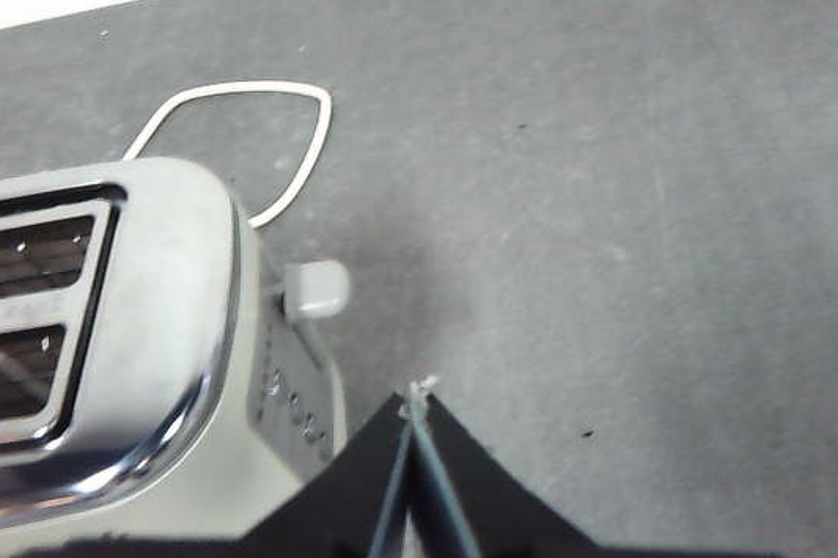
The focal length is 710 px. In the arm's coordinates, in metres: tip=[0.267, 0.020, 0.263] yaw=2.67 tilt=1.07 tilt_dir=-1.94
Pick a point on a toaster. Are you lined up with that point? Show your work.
Toaster: at (68, 321)
Going straight down, the gripper lands: below the image
Offset right in the image: about -0.140 m
Offset up in the image: about 0.081 m
Image right, in the arm's axes = (cos(yaw), sin(yaw)) = (cos(2.67), sin(2.67)) = (-0.891, 0.454)
Image up, in the arm's axes = (-sin(yaw), cos(yaw)) = (-0.454, -0.891)
Move = offset right * image right + offset up * image up = -0.140 * (-0.891, 0.454) + 0.081 * (-0.454, -0.891) = (0.088, -0.136) m
Goal = tip + move = (0.267, 0.020) + (0.088, -0.136) = (0.355, -0.116) m
Length of the move = sqrt(0.088^2 + (-0.136)^2) = 0.162 m
Lined up (within 0.02 m)? 0.162 >= 0.02, so no
